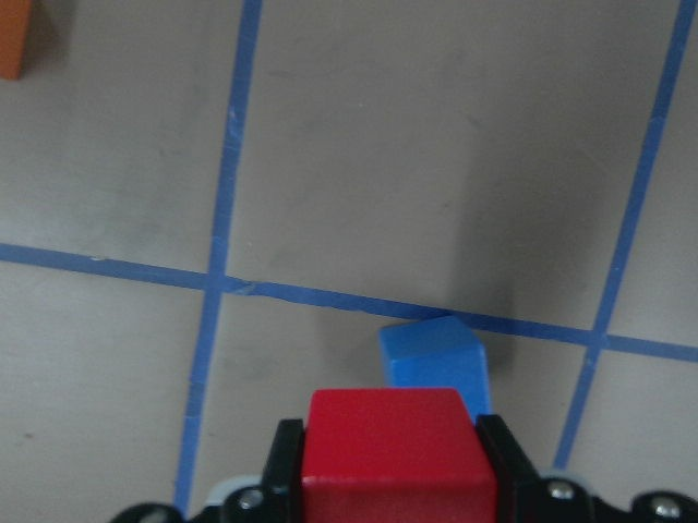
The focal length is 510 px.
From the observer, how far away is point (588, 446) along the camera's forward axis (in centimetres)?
33.0

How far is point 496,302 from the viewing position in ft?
1.001

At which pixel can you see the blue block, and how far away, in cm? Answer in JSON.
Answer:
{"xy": [433, 353], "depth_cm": 25.6}

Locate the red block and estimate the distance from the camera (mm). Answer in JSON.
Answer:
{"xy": [397, 452], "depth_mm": 133}

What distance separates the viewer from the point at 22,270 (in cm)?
27.7

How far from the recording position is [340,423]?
0.147 metres

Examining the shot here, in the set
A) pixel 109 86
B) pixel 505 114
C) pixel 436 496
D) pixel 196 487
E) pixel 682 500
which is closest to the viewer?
pixel 682 500

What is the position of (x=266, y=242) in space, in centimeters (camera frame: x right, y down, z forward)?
(-4.8, -1.1, 28.6)

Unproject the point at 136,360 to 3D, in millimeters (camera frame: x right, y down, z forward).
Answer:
(-124, 57, 293)

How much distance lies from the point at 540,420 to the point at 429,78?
0.221m

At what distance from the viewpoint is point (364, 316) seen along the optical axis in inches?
11.80

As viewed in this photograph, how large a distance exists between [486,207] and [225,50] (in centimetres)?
16.7

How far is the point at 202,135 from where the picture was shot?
272mm

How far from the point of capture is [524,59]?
279 mm

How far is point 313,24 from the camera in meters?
0.267

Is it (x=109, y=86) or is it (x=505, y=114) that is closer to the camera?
(x=109, y=86)

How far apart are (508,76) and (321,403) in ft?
0.704

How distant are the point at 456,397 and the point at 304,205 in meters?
0.155

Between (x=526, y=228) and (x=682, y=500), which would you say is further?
(x=526, y=228)
